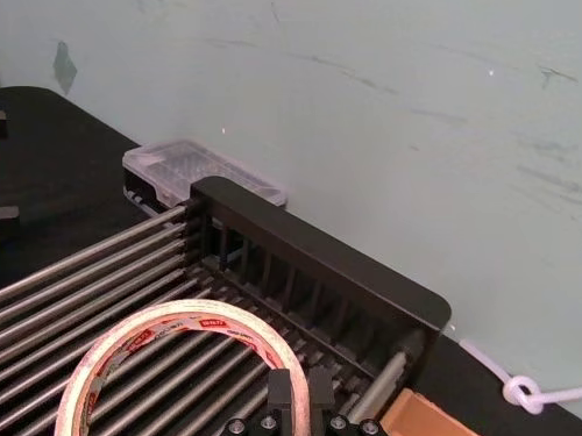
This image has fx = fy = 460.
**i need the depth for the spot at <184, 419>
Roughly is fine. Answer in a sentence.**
From where the picture was taken, the spot at <184, 419> is about 28 cm away.

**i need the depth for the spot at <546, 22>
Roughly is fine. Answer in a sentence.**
From where the picture was taken, the spot at <546, 22> is about 27 cm away.

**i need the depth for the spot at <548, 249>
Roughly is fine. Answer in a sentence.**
From where the picture was taken, the spot at <548, 249> is about 31 cm away.

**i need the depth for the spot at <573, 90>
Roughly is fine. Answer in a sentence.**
From where the picture was taken, the spot at <573, 90> is about 27 cm away.

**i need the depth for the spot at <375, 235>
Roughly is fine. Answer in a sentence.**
From where the picture was taken, the spot at <375, 235> is about 40 cm away.

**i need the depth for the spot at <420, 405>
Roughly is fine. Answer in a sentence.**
From where the picture was taken, the spot at <420, 405> is about 28 cm away.

